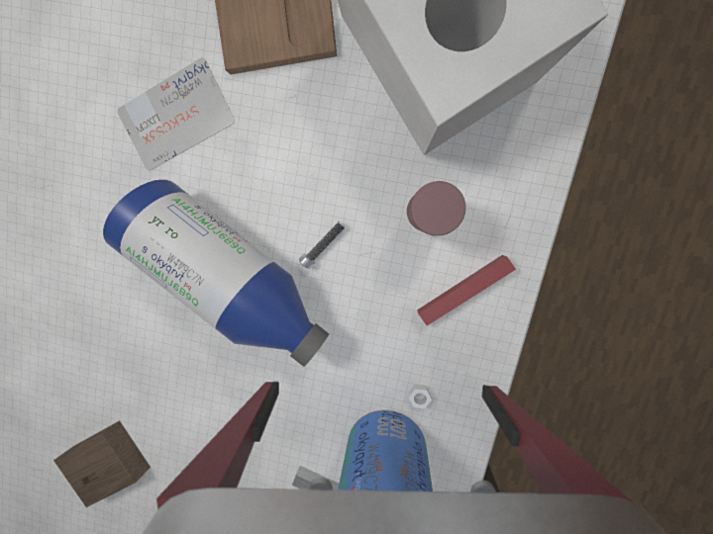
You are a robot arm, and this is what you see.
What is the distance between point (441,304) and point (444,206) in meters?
0.087 m
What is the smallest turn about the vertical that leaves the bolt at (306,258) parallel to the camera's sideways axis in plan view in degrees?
46°
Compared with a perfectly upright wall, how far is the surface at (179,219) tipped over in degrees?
42°
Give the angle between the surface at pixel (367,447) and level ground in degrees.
90°
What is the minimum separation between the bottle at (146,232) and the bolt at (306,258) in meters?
0.012 m
